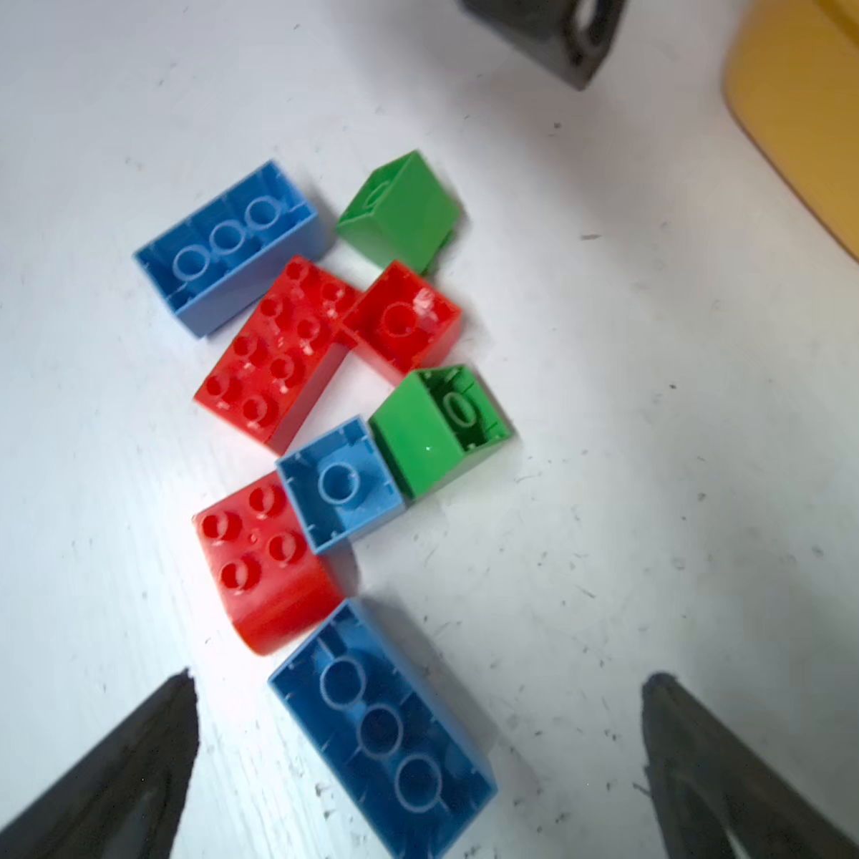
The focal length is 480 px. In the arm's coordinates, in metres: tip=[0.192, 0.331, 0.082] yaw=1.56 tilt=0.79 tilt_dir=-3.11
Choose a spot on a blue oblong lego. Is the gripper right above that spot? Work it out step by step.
Blue oblong lego: pixel (381, 729)
Going straight down, the gripper lands at: (423, 653)
Offset right in the image ~ -0.013 m
Offset up in the image ~ -0.018 m
Image right, in the arm's axes = (cos(yaw), sin(yaw)) = (cos(1.56), sin(1.56)) = (0.011, 1.000)
Image up, in the arm's axes = (-sin(yaw), cos(yaw)) = (-1.000, 0.011)
Move = offset right * image right + offset up * image up = -0.013 * (0.011, 1.000) + (-0.018) * (-1.000, 0.011) = (0.018, -0.013) m
Goal = tip + move = (0.192, 0.331) + (0.018, -0.013) = (0.210, 0.318) m
Length of the move = sqrt(0.018**2 + (-0.013)**2) = 0.022 m
Lined up (within 0.02 m)? 0.022 >= 0.02, so no
